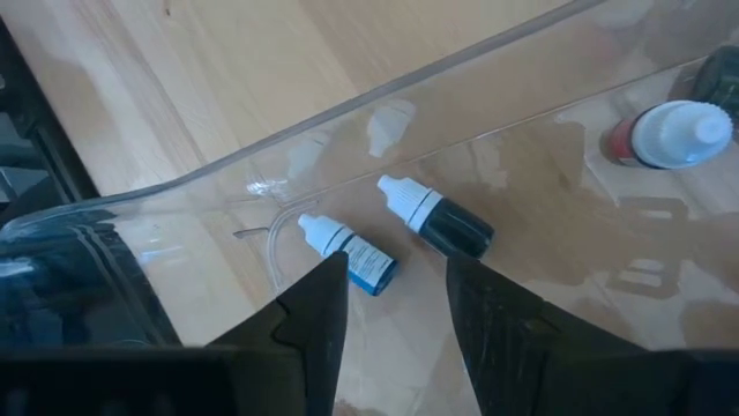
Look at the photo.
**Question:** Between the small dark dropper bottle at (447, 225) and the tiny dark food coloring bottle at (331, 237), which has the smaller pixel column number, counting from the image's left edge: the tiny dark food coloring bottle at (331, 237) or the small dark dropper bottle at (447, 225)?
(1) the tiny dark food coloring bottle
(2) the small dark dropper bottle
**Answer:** 1

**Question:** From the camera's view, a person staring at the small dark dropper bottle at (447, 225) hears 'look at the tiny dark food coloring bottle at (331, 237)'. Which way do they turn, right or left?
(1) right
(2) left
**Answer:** 2

